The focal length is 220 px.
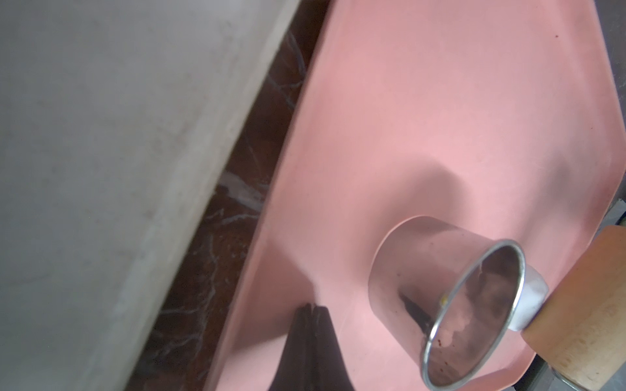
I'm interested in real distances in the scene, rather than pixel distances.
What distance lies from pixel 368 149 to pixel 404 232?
4.3 cm

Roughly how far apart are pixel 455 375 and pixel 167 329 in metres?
0.13

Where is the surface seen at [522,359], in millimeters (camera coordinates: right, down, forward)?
(257, 188, 267)

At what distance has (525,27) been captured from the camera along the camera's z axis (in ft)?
0.37

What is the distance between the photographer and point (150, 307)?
0.223 feet

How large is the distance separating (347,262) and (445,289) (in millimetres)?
39

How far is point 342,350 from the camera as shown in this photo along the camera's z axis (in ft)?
0.38

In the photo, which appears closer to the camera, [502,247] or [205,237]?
[205,237]

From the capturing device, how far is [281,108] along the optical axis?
0.07 metres

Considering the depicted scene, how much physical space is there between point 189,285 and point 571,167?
291 millimetres

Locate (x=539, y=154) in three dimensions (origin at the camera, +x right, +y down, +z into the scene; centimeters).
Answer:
(16.2, -2.6, 15.5)

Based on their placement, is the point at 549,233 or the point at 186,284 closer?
the point at 186,284

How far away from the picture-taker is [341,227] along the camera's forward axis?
95 mm

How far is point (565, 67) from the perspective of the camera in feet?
0.46

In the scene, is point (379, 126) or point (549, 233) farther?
point (549, 233)

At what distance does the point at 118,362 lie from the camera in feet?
0.22

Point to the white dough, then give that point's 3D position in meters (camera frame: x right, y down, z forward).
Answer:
[531, 305], at (0.155, 0.073, 0.154)

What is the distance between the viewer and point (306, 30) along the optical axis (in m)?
0.07
